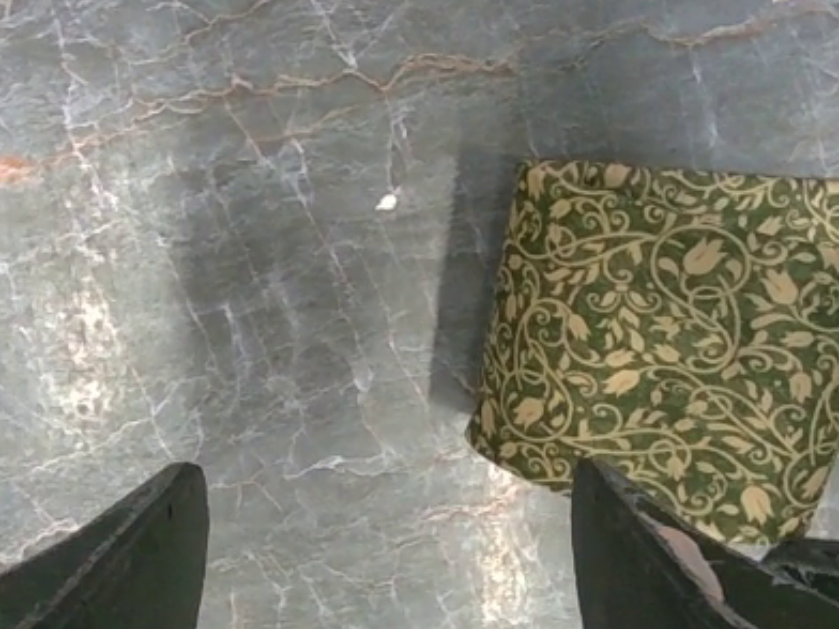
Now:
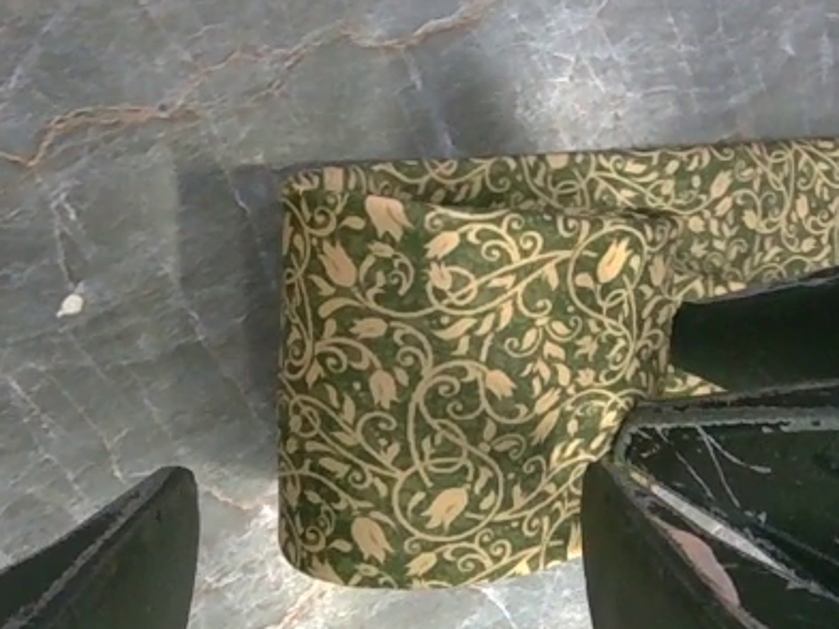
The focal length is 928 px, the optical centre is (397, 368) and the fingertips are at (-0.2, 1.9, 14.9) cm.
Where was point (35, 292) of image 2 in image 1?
[364, 186]
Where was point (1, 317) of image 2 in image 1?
[335, 200]
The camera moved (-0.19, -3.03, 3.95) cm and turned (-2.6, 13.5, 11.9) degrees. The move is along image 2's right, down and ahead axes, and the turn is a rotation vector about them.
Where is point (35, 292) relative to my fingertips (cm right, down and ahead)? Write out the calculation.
Same point in image 1: (364, 186)
Lens distortion: small
With the camera's turn undone = (364, 186) rotated by (2.6, -13.5, -11.9) degrees = (95, 168)
Parallax in y = 168 − 292 = -124 px
Pixels from centre = 168 − 368 = -200 px
Depth = (focal length × move down − pixels from centre × move ahead) / parallax = (928 × (-3.03) − (-200) × 3.95) / (-124) = (-2811.84 − (-790)) / (-124) = -2021.84 / (-124) = 16.3 cm
Right of the camera = (x − centre x) × depth / focal length = (35 − 397) × 16.3 / 928 = -6.4 cm
Down from the camera = (y − centre y) × depth / focal length = (292 − 368) × 16.3 / 928 = -1.3 cm
From the fingertips = (right, down, depth) − fingertips = (-6.4, -1.3, 16.3) − (-0.2, 1.9, 14.9) = (-6.2, -3.2, 1.4) cm
Between the fingers? no
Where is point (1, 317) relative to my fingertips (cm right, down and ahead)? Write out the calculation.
Same point in image 1: (335, 200)
Lens distortion: small
With the camera's turn undone = (335, 200) rotated by (2.6, -13.5, -11.9) degrees = (67, 188)
Parallax in y = 188 − 317 = -129 px
Pixels from centre = 188 − 368 = -180 px
Depth = (focal length × move down − pixels from centre × move ahead) / parallax = (928 × (-3.03) − (-180) × 3.95) / (-129) = (-2811.84 − (-711)) / (-129) = -2100.84 / (-129) = 16.3 cm
Right of the camera = (x − centre x) × depth / focal length = (1 − 397) × 16.3 / 928 = -7.0 cm
Down from the camera = (y − centre y) × depth / focal length = (317 − 368) × 16.3 / 928 = -0.9 cm
From the fingertips = (right, down, depth) − fingertips = (-7.0, -0.9, 16.3) − (-0.2, 1.9, 14.9) = (-6.8, -2.8, 1.4) cm
Between the fingers? no
